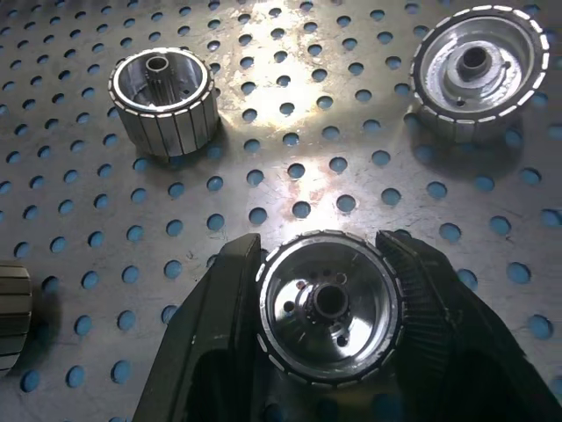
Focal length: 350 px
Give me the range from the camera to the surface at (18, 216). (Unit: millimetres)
137 mm.
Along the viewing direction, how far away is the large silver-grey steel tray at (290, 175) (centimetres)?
13.0 cm.
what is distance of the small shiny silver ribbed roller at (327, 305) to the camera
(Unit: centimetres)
8.6 cm.
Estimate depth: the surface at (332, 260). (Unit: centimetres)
9.4 cm.
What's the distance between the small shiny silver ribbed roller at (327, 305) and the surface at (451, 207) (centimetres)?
6.0 cm.
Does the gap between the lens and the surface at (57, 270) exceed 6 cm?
Yes.
